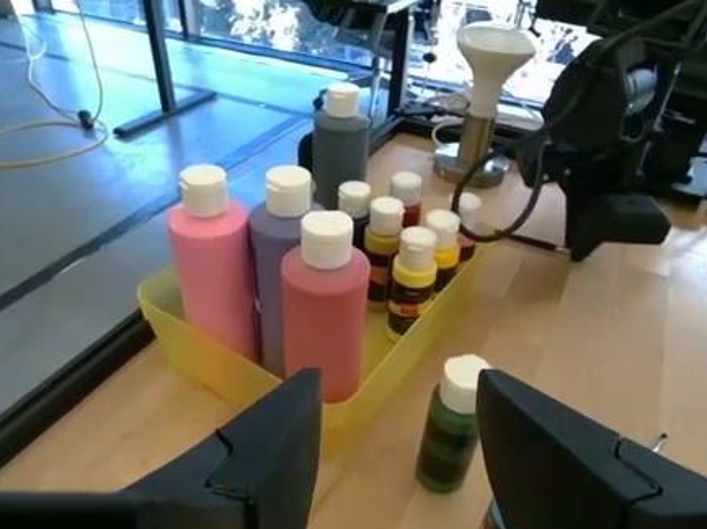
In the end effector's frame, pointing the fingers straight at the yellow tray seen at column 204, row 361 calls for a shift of 11.3 centimetres left and 11.3 centimetres down.
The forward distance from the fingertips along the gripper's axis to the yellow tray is 23.8 centimetres.
